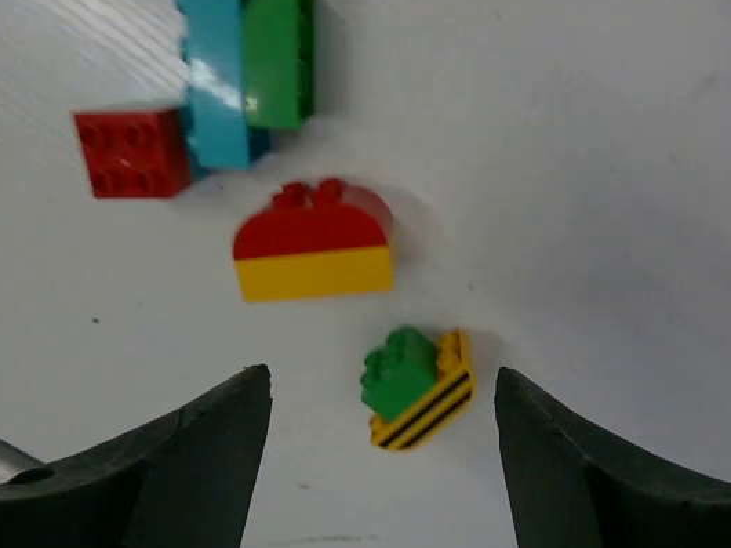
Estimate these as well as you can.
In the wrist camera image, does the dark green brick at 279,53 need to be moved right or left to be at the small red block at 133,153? Left.
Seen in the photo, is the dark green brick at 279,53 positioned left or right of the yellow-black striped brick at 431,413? Left.
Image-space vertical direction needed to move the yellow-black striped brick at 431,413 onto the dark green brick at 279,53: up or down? Up.
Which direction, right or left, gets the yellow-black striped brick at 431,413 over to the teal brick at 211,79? Left.
